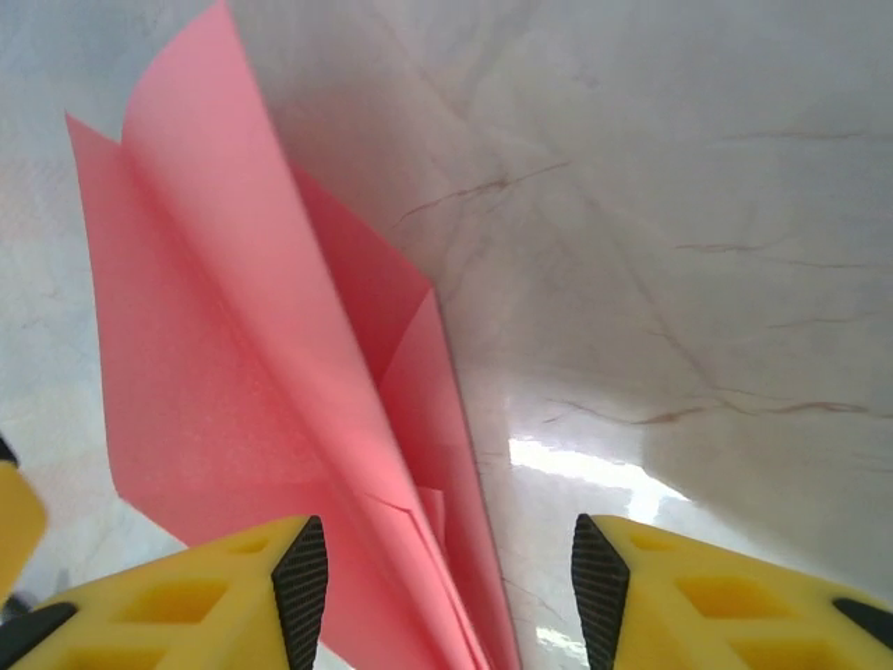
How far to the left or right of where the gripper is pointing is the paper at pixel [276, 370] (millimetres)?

42 mm to the left

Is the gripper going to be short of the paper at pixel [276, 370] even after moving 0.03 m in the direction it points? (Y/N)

Y

